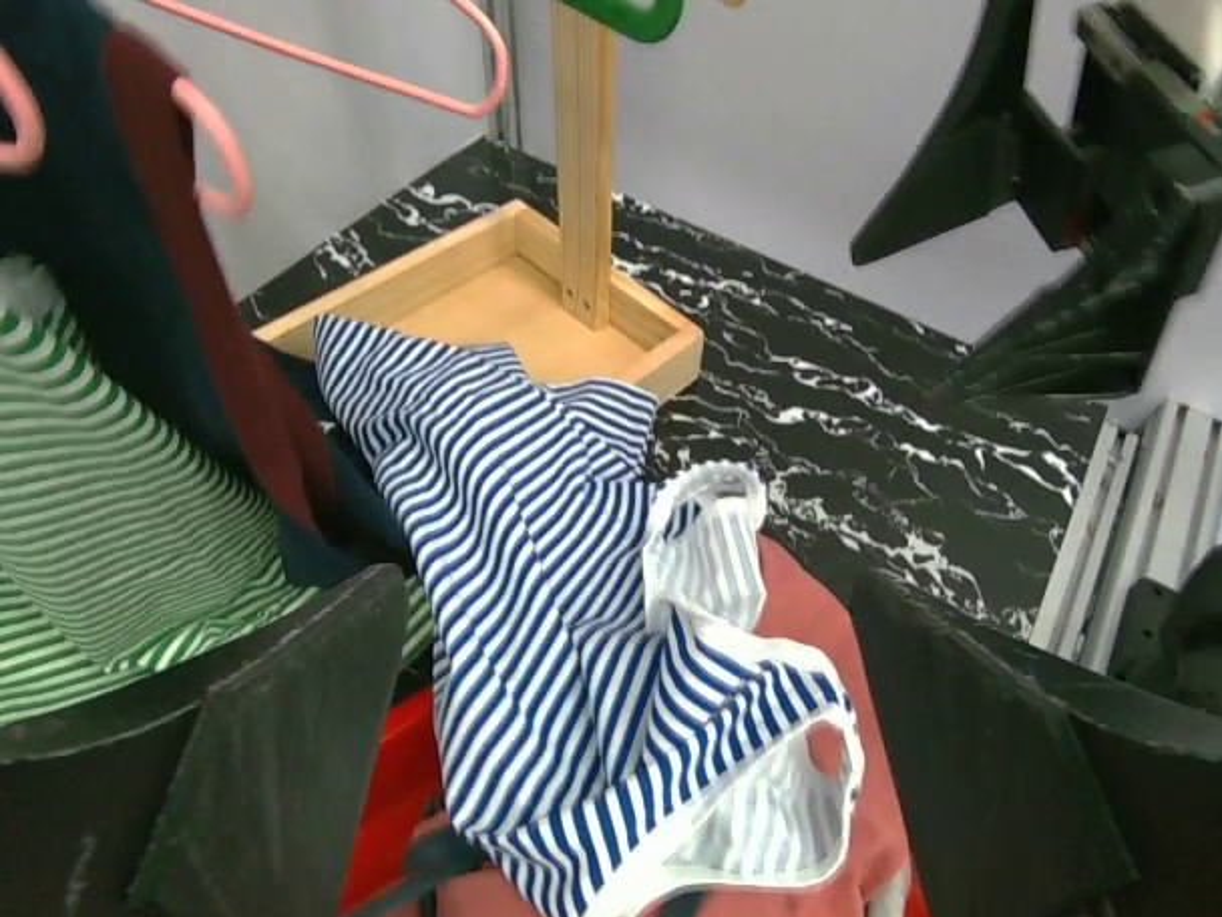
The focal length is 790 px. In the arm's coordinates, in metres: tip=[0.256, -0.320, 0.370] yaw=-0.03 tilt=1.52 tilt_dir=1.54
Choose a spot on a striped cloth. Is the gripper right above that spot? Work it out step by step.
Striped cloth: pixel (624, 735)
Where the gripper would land: (604, 850)
Offset right in the image ≈ 0.007 m
Offset up in the image ≈ 0.048 m
Image right, in the arm's axes = (cos(yaw), sin(yaw)) = (cos(-0.03), sin(-0.03)) = (1.000, -0.030)
Image up, in the arm's axes = (-sin(yaw), cos(yaw)) = (0.030, 1.000)
Move = offset right × image right + offset up × image up = 0.007 × (1.000, -0.030) + 0.048 × (0.030, 1.000) = (0.008, 0.048) m
New position = tip + move = (0.256, -0.320) + (0.008, 0.048) = (0.264, -0.272) m
Distance to move = √(0.008² + 0.048²) = 0.049 m
Lined up (within 0.02 m)? 0.049 ≥ 0.02, so no
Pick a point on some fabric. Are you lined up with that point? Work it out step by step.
Fabric: pixel (105, 212)
Where the gripper would land: (604, 850)
Offset right in the image ≈ -0.157 m
Offset up in the image ≈ 0.125 m
Image right, in the arm's axes = (cos(yaw), sin(yaw)) = (cos(-0.03), sin(-0.03)) = (1.000, -0.030)
Image up, in the arm's axes = (-sin(yaw), cos(yaw)) = (0.030, 1.000)
Move = offset right × image right + offset up × image up = -0.157 × (1.000, -0.030) + 0.125 × (0.030, 1.000) = (-0.153, 0.130) m
New position = tip + move = (0.256, -0.320) + (-0.153, 0.130) = (0.103, -0.190) m
Distance to move = √((-0.153)² + 0.130²) = 0.201 m
Lined up (within 0.02 m)? 0.201 ≥ 0.02, so no
